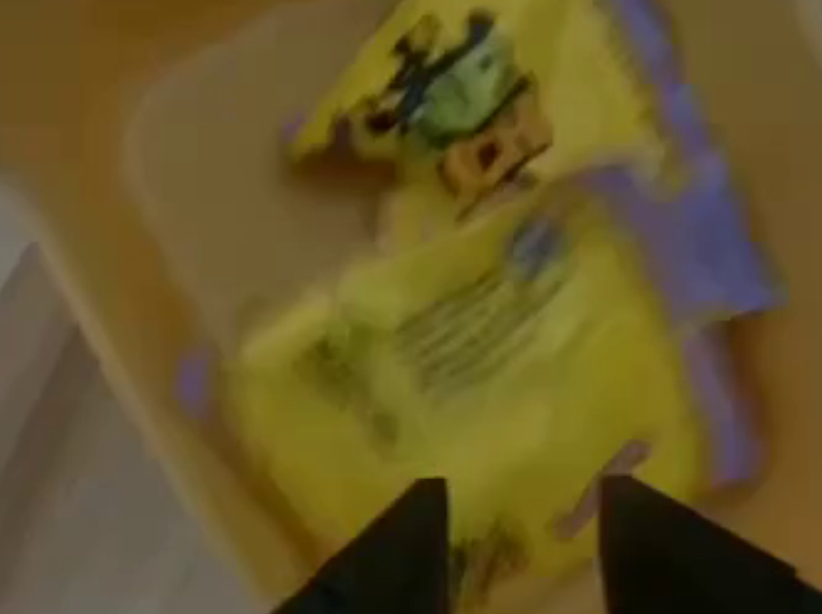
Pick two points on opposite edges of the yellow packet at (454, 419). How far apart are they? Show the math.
Actual size ≈ 6.5 cm
Opposite edges: (290, 502), (663, 316)
Size in pixels = √((663 − 290)² + (502 − 316)²) = 417 px
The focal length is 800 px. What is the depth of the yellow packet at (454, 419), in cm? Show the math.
Depth = focal length × actual size / size in pixels = 800 × 6.5 / 417 = 12.5 cm
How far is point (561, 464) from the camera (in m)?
0.13
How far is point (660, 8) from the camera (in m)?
0.12
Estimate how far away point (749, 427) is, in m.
0.14
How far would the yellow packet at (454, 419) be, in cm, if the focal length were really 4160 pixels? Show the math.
Depth = focal length × actual size / size in pixels = 4160 × 6.5 / 417 = 64.8 cm
